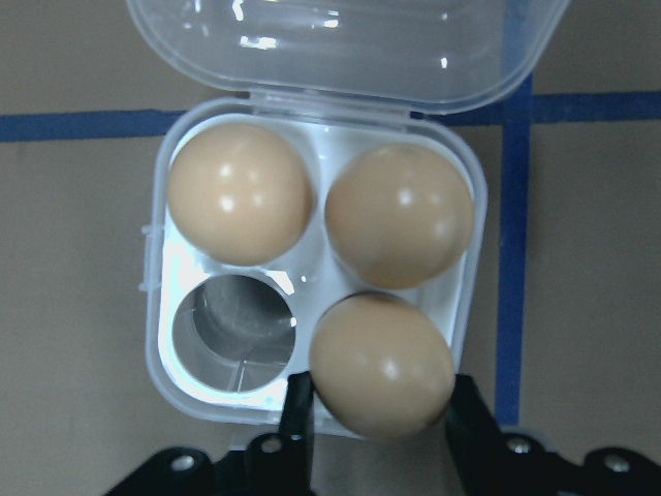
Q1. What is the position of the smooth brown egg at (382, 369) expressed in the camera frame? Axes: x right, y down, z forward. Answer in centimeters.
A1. (1.3, 3.4, 13.4)

